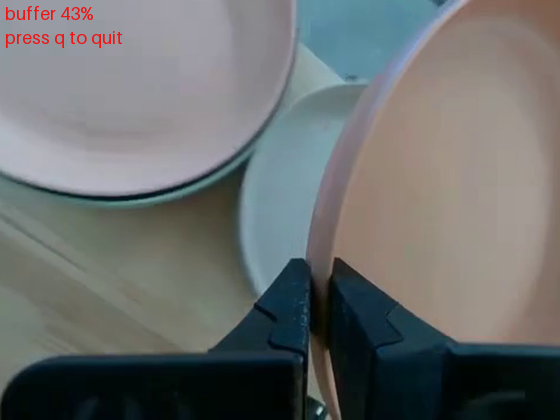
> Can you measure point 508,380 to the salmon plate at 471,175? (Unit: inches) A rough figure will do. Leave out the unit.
5
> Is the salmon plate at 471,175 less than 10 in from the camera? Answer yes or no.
yes
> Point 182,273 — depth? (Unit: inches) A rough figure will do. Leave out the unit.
15
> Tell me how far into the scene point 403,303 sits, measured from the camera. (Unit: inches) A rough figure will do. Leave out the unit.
5
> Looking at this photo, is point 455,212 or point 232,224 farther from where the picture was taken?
point 232,224
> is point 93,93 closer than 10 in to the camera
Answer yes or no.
yes
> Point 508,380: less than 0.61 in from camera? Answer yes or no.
no
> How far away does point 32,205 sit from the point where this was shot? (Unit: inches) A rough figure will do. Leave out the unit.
13
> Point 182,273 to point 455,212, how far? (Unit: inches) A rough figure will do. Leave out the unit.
11
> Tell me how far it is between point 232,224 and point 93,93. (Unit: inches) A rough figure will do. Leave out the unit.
9
